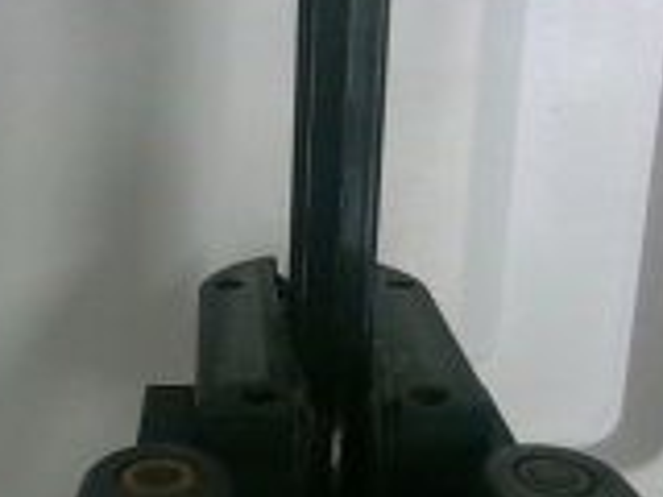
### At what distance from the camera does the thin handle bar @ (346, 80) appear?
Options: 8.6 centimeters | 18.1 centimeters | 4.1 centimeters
8.6 centimeters

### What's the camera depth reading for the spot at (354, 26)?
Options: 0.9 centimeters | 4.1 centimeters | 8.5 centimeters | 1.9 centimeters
8.5 centimeters

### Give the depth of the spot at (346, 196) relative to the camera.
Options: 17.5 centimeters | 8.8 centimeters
8.8 centimeters

